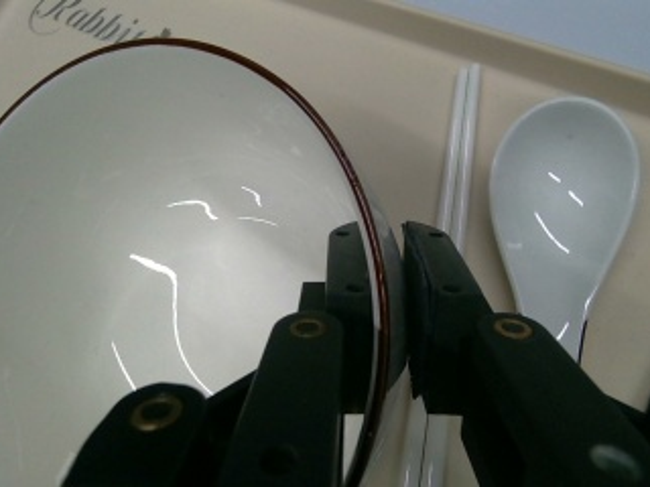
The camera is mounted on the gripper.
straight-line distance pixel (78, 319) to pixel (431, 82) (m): 0.164
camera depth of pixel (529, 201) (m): 0.136
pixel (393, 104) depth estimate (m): 0.173
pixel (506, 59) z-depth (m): 0.158
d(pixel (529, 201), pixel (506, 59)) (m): 0.059
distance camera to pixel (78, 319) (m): 0.171
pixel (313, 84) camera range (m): 0.186
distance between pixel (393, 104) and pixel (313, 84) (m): 0.037
